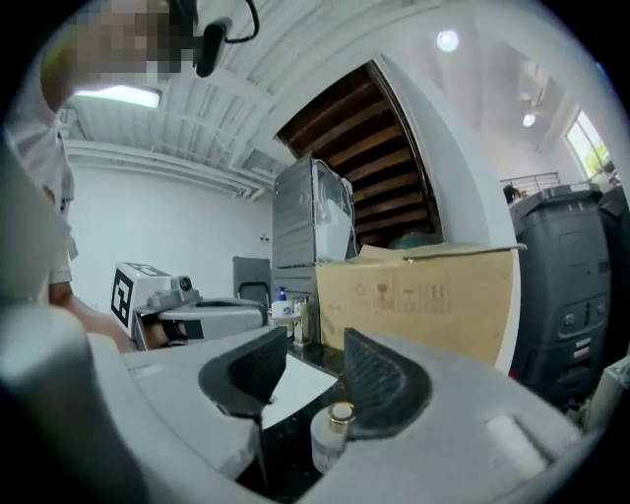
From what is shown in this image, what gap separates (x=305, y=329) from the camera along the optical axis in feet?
1.581

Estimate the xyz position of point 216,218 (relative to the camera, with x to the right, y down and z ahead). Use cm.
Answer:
(-164.6, -51.6, 212.6)

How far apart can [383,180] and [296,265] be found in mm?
1626

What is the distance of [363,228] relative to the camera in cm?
243.9

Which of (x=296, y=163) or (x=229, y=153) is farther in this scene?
(x=229, y=153)

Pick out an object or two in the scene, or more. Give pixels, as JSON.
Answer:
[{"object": "small gold-capped bottle", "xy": [330, 437]}]

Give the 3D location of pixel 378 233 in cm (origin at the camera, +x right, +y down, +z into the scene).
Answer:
(106.9, -27.7, 247.1)

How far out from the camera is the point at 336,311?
0.438 meters

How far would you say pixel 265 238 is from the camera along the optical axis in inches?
109.00

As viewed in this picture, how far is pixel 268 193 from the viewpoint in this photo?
292.8 centimetres

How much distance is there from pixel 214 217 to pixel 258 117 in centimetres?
163.5

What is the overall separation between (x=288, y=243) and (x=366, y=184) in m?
1.496

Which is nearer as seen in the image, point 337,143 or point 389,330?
point 389,330

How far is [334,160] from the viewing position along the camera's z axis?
67.76 inches

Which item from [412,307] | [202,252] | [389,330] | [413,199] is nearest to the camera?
[412,307]

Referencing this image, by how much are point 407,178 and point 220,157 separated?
270.5 centimetres

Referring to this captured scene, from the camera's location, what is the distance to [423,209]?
1.804m

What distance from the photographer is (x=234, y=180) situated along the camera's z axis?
2079 millimetres
